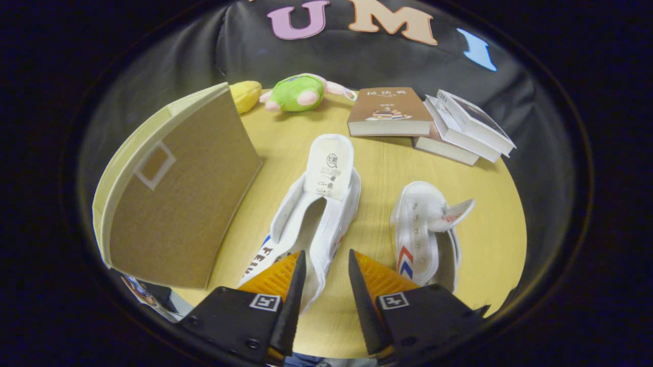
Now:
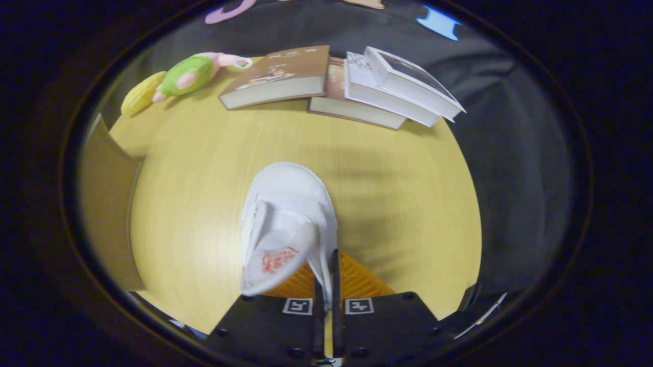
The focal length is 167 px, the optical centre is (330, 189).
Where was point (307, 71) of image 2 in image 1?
[419, 115]
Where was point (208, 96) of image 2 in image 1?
[324, 119]
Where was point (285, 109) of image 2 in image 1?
[397, 143]
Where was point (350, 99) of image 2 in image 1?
[444, 140]
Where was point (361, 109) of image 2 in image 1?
[451, 149]
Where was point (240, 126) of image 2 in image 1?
[367, 151]
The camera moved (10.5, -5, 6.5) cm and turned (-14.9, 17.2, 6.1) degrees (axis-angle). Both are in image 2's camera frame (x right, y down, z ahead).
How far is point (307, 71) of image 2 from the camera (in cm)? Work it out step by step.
Match in image 1: (419, 115)
Lens distortion: too large to triangulate
Depth by eye ~ 18.1 cm
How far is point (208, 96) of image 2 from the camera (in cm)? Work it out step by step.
Match in image 1: (324, 119)
Lens distortion: too large to triangulate
Depth by eye ~ 21.9 cm
